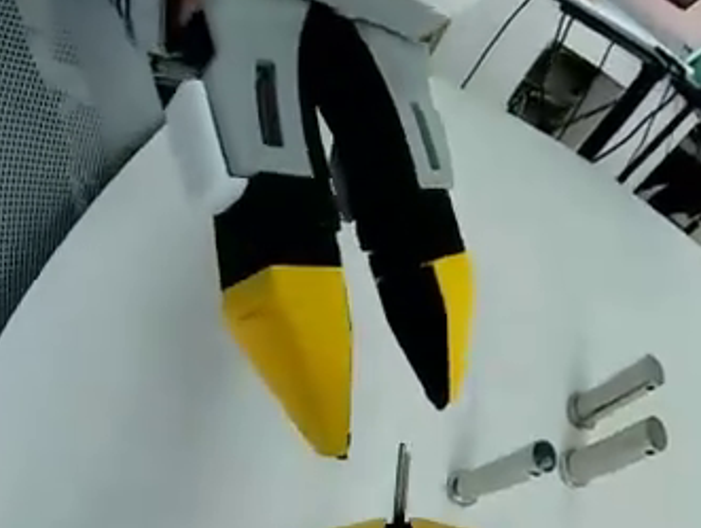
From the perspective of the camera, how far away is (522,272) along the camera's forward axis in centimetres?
30.4

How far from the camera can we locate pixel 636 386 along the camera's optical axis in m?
0.205

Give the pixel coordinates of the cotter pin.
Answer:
(399, 495)

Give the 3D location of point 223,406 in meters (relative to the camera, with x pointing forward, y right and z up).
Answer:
(0.182, -0.056, -0.060)

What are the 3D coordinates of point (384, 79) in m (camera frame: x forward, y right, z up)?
(0.137, 0.010, 0.060)

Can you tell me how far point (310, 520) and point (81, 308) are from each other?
0.143m

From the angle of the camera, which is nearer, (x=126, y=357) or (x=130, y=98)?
(x=126, y=357)

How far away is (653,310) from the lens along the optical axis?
1.144ft

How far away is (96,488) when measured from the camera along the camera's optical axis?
14.1 cm

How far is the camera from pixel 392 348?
0.752ft

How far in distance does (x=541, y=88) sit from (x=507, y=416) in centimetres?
236.7

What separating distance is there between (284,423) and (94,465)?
0.284 ft

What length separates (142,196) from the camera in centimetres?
23.6

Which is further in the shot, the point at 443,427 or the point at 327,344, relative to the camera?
the point at 443,427

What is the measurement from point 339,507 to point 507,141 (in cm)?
37.9

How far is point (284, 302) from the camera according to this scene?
0.316 ft

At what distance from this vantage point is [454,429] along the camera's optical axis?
0.693 ft

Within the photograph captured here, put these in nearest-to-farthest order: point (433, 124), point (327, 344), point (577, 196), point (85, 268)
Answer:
point (327, 344) → point (433, 124) → point (85, 268) → point (577, 196)
